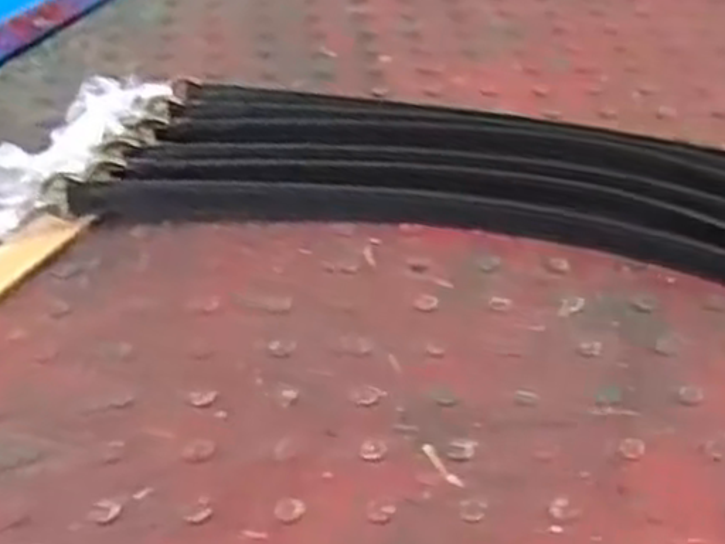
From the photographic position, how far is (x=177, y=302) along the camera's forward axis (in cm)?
47.1

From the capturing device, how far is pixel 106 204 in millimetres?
511

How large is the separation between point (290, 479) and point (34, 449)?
3.85 inches

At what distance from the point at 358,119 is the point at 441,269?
13.6cm

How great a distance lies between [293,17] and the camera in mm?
731

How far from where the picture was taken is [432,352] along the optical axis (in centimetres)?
43.1

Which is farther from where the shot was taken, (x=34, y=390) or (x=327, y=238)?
(x=327, y=238)

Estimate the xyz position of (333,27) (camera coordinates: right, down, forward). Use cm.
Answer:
(-1.8, -16.0, 71.2)

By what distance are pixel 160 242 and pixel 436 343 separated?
0.149 meters

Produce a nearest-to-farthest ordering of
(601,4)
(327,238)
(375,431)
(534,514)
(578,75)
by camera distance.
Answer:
1. (534,514)
2. (375,431)
3. (327,238)
4. (578,75)
5. (601,4)

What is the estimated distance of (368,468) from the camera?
0.381 metres

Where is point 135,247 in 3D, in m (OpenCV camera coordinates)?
(-0.104, -0.011, 0.509)

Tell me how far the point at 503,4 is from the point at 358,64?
130 mm

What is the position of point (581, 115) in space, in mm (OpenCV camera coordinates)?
(123, -88, 591)

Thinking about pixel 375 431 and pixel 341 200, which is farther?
pixel 341 200

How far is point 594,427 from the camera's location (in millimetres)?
385

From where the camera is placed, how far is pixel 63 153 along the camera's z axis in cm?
54.1

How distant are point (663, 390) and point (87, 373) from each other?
22.9 cm

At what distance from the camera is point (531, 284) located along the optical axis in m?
0.461

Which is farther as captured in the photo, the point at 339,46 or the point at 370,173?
the point at 339,46

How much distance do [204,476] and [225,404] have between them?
0.039m

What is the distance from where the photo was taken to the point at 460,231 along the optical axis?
1.644ft

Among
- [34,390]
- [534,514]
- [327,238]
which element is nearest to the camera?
[534,514]
